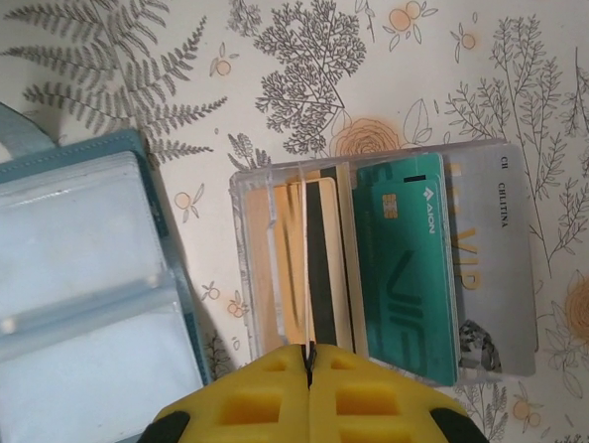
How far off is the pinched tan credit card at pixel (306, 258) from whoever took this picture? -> 17.0 cm
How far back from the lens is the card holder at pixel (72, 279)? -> 18.9 cm
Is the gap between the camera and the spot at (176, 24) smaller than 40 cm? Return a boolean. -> true
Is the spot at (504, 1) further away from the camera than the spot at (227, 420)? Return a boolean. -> true
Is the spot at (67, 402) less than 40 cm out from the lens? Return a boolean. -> true
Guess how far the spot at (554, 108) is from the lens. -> 22.5 cm
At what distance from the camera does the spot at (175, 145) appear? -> 20.4 cm
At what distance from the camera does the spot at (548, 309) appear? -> 22.9 cm
